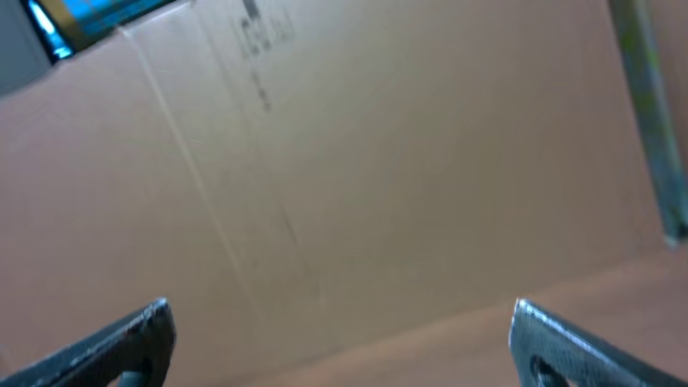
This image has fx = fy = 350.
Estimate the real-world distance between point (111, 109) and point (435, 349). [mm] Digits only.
760

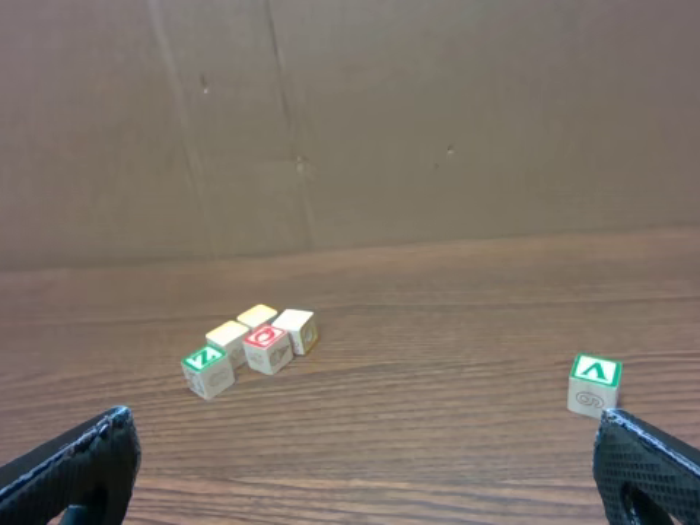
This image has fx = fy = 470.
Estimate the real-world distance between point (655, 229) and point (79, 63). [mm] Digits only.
739

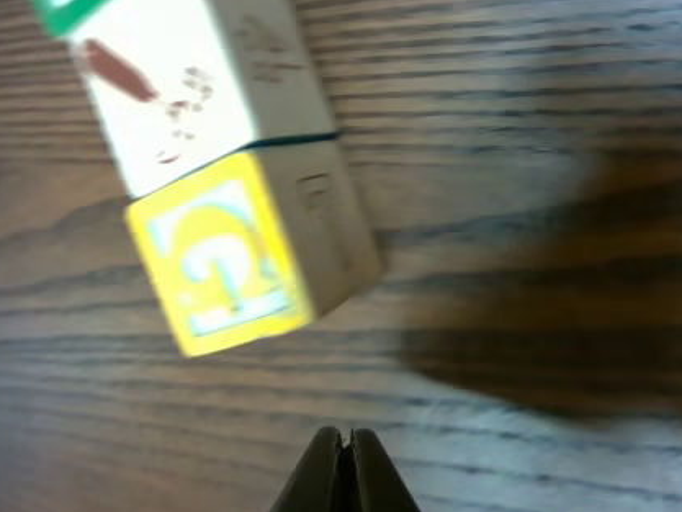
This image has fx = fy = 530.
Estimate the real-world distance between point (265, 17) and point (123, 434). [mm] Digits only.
129

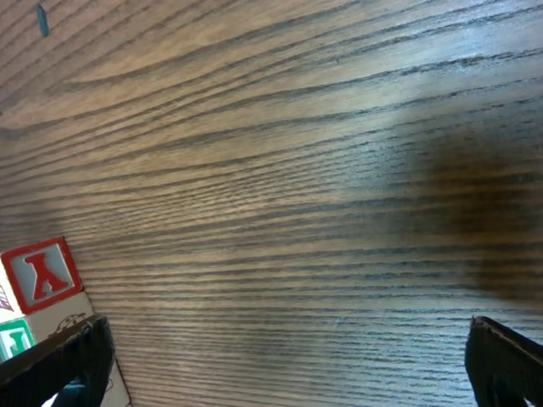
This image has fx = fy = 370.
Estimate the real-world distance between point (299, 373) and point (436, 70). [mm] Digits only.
117

